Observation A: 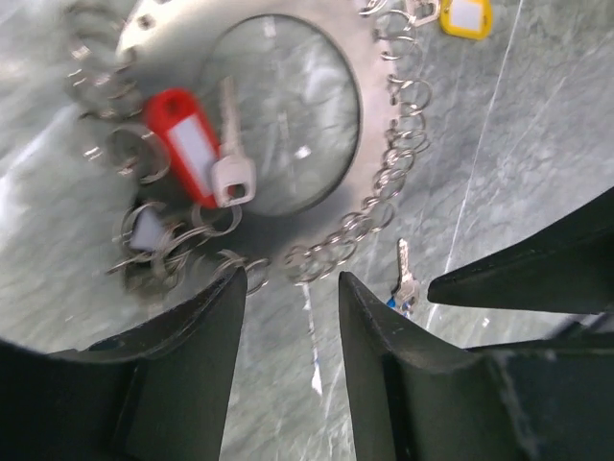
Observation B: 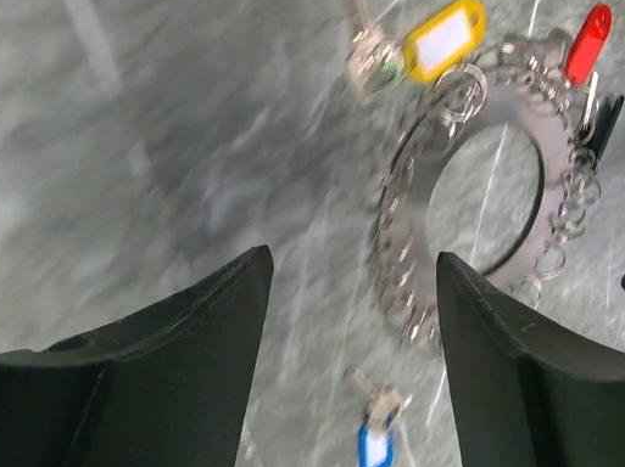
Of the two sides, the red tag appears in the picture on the right.
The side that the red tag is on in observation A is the left.
